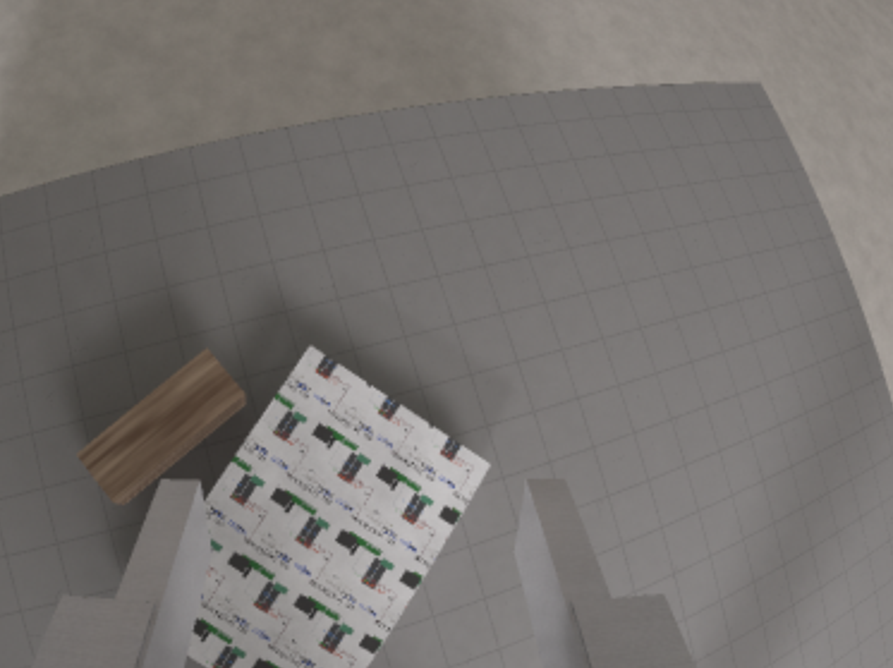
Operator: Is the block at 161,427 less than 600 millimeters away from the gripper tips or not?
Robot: Yes
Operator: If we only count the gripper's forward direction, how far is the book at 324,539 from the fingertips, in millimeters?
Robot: Around 214 millimeters
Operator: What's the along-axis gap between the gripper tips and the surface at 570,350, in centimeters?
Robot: Around 35.9 centimeters
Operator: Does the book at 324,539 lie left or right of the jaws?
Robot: Left
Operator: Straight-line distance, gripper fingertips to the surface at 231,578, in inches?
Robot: Around 11.6 inches
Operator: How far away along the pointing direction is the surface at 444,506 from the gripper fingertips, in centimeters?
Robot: Around 23.8 centimeters
